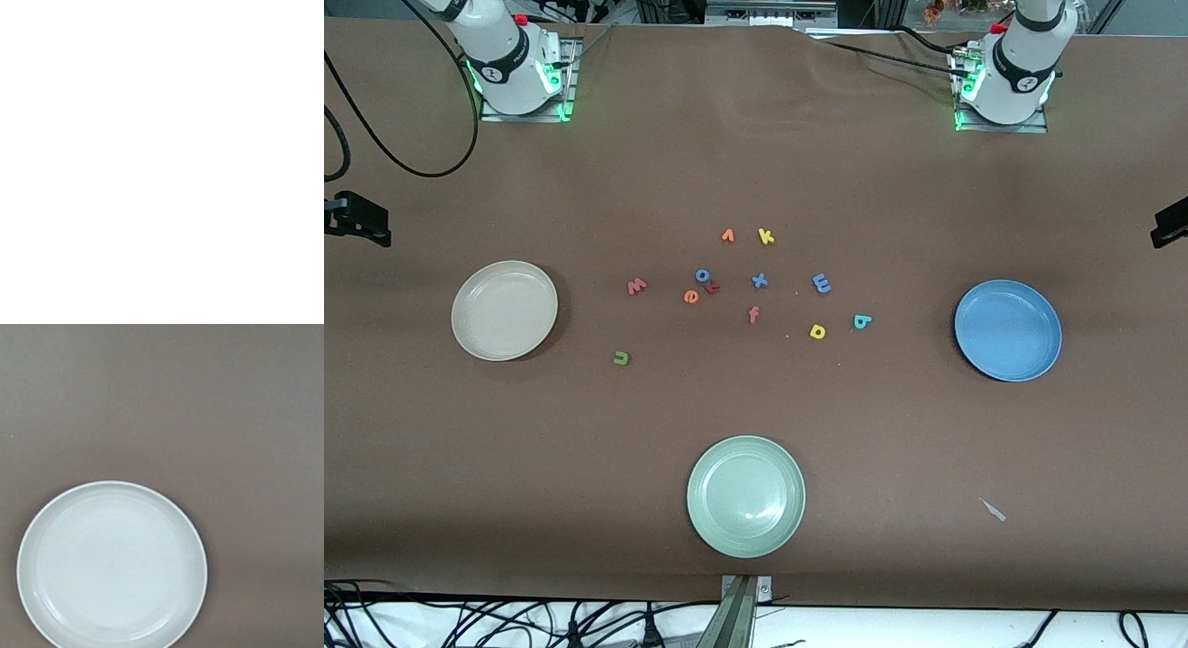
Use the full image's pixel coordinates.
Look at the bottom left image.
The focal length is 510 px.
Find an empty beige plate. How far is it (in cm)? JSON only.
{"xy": [113, 572], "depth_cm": 54.6}
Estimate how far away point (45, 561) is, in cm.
54.1
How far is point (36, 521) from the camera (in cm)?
51.5
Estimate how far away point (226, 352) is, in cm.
50.0
